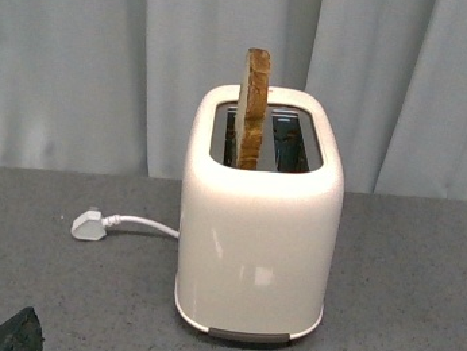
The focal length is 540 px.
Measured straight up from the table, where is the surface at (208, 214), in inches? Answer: approximately 5.2 in
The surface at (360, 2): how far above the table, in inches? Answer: approximately 9.4 in
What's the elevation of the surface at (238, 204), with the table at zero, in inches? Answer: approximately 5.7 in
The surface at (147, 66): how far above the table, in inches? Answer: approximately 5.9 in
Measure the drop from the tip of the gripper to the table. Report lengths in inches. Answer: approximately 10.9 in
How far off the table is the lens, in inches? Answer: approximately 13.7 in
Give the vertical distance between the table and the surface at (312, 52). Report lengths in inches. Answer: approximately 7.1 in
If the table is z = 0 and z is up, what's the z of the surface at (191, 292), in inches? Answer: approximately 2.0 in
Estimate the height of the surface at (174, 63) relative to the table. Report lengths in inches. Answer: approximately 6.2 in
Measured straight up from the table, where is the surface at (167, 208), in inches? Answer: approximately 0.0 in
